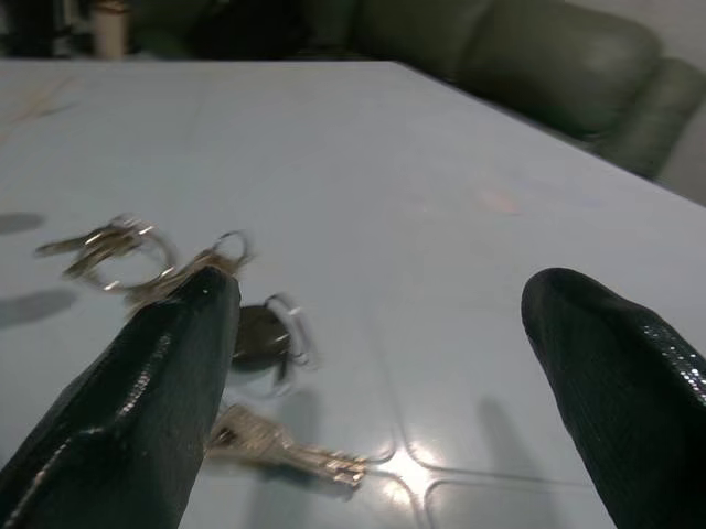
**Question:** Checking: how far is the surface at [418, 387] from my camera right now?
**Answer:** Depth: 20.3 cm.

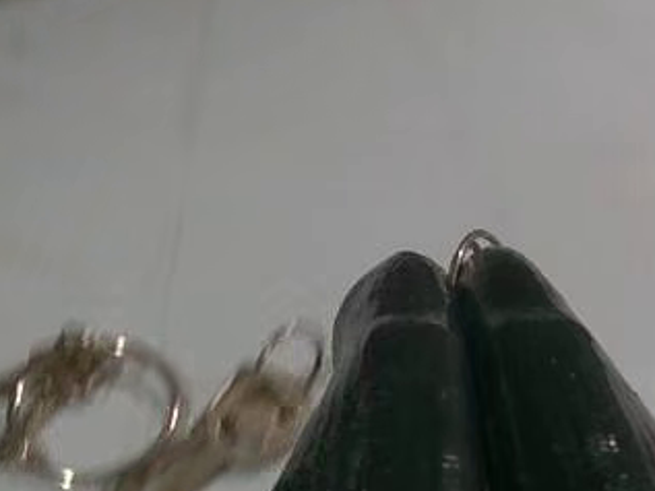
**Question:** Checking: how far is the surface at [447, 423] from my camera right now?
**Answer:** Depth: 6.5 cm.

